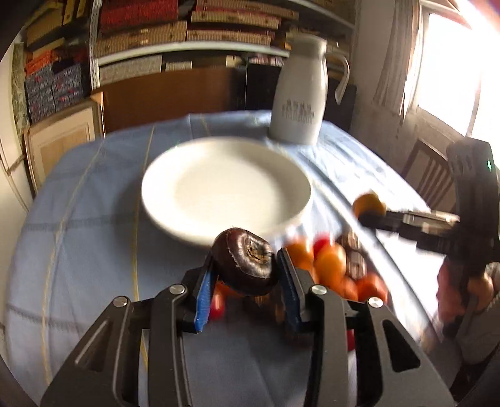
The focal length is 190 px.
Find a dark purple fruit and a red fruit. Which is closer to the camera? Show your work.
Dark purple fruit: pixel (243, 257), depth ≈ 10.1 cm
Red fruit: pixel (217, 306), depth ≈ 15.3 cm
Depths: 10.1 < 15.3
Answer: dark purple fruit
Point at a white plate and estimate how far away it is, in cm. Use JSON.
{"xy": [205, 187], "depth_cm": 30.5}
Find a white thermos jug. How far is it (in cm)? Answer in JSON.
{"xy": [299, 102], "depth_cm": 40.2}
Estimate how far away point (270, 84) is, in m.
1.019
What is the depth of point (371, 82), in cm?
107.5
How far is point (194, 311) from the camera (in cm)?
6.8
